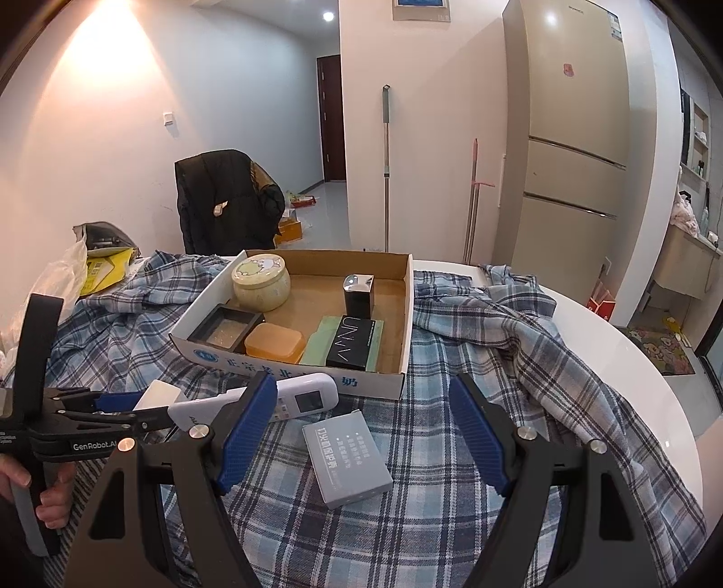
front-most of the cream jar @ <261, 280>, the white remote @ <294, 400>: the white remote
nearer item, point <161, 226> vs the dark jacket @ <227, 199>: the dark jacket @ <227, 199>
depth at the grey flat box @ <346, 457>: 17 cm
